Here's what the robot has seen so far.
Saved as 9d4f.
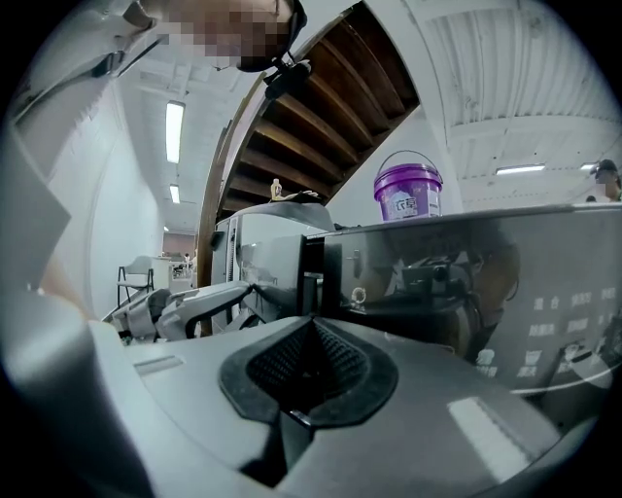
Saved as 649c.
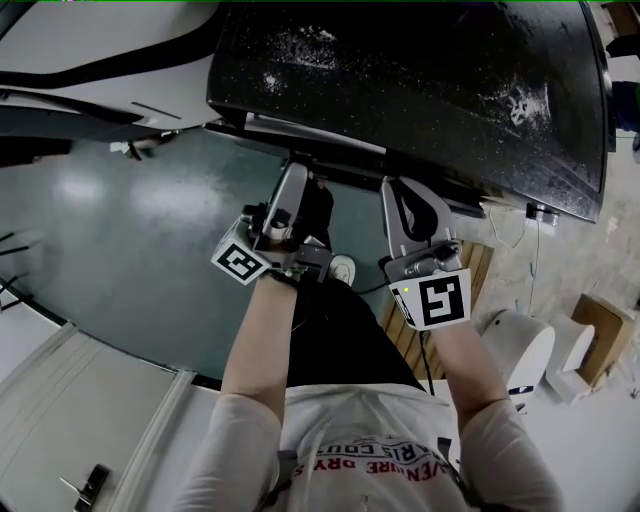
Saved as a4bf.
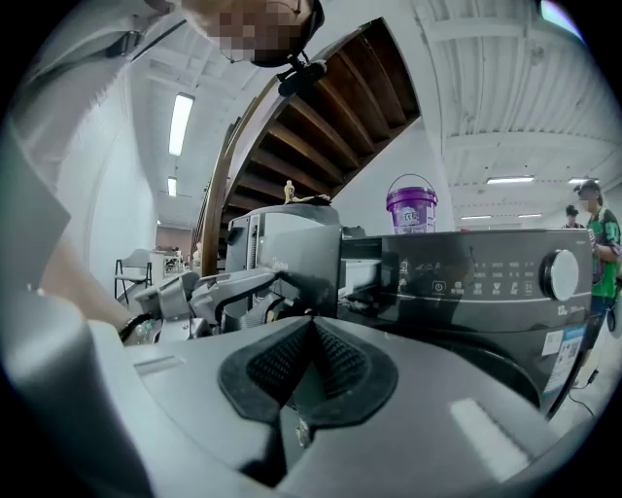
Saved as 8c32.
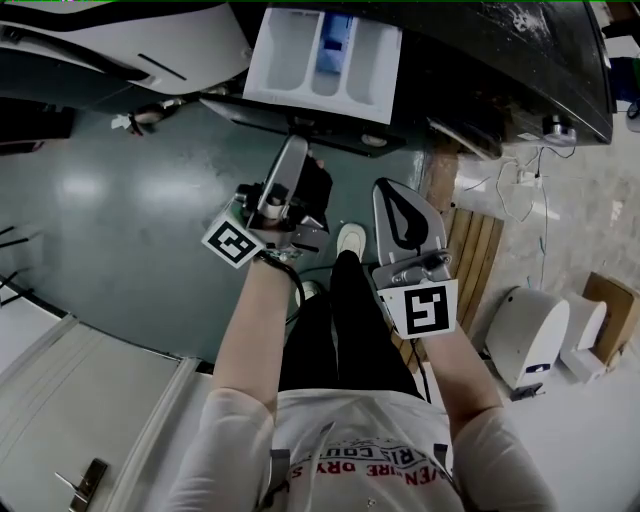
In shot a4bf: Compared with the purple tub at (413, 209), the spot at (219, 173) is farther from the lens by 3.1ft.
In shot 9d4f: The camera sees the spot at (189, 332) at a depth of 0.4ft.
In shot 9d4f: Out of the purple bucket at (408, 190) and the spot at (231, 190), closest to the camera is the purple bucket at (408, 190).
